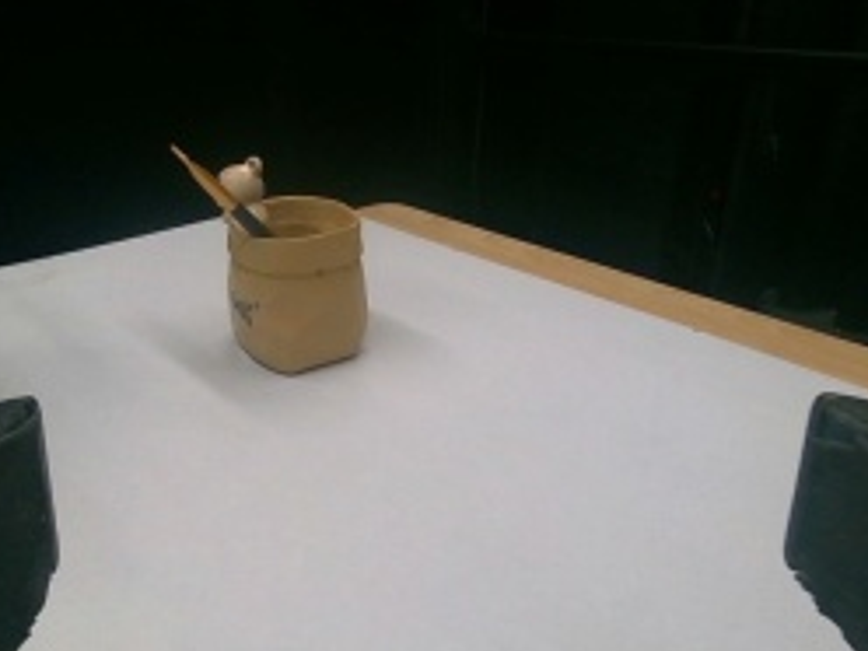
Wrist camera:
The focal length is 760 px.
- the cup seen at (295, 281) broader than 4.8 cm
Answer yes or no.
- yes
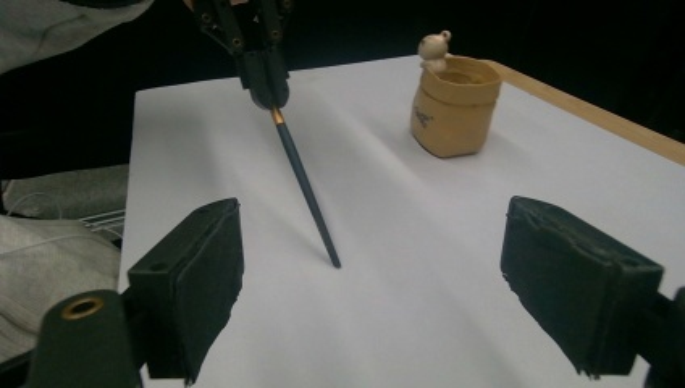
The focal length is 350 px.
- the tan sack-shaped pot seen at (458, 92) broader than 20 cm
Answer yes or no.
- no
